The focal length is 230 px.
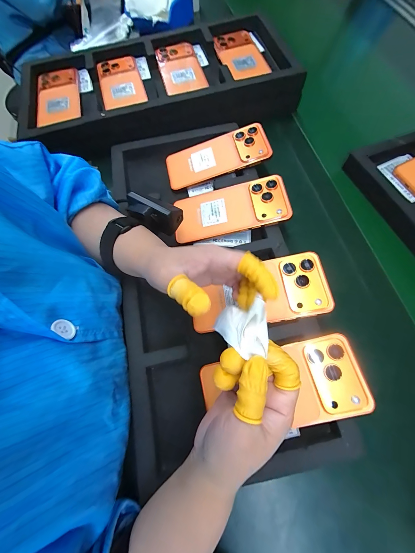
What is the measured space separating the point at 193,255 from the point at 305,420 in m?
0.195

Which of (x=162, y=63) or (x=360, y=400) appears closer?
(x=360, y=400)

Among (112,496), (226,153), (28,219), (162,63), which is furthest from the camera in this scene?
(162,63)

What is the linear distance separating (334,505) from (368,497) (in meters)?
0.037

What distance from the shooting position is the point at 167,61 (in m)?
0.445

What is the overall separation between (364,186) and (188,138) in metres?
0.306

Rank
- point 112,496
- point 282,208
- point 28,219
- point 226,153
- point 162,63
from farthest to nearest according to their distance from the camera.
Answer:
point 162,63 → point 226,153 → point 282,208 → point 28,219 → point 112,496

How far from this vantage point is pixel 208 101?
1.292ft

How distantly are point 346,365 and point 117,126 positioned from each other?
18.69 inches

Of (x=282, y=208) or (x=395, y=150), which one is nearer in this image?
(x=282, y=208)

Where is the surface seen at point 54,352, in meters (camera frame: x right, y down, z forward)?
(-0.124, 0.062, 0.189)

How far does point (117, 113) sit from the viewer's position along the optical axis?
384mm

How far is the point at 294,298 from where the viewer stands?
0.883 feet

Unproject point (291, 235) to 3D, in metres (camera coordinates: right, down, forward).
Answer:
(0.128, -0.063, 0.356)

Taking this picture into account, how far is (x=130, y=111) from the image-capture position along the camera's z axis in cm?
38.7

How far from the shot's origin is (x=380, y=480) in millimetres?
238

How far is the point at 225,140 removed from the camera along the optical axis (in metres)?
0.379

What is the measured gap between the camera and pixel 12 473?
0.140 meters

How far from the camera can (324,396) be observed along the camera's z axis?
232 millimetres

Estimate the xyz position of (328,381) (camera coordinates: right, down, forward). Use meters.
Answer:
(0.122, 0.106, 0.235)

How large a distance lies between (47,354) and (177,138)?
372 millimetres

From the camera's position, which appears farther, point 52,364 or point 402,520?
point 402,520

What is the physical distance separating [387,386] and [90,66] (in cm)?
69.8
